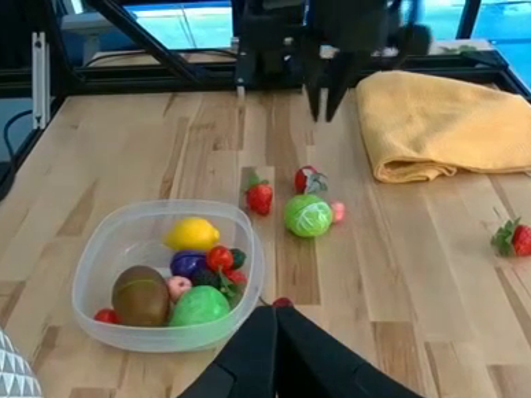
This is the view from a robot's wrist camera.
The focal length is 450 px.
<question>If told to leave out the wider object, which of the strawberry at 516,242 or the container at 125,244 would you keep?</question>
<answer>the strawberry</answer>
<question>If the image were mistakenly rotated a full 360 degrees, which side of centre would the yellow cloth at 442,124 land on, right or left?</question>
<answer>right</answer>
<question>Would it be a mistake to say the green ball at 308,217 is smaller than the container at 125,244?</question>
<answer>no</answer>
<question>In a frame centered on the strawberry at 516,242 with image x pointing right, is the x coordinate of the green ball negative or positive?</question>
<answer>negative</answer>
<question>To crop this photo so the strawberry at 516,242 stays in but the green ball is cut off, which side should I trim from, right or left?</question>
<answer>left</answer>
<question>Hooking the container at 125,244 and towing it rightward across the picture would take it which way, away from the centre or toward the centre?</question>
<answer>toward the centre</answer>
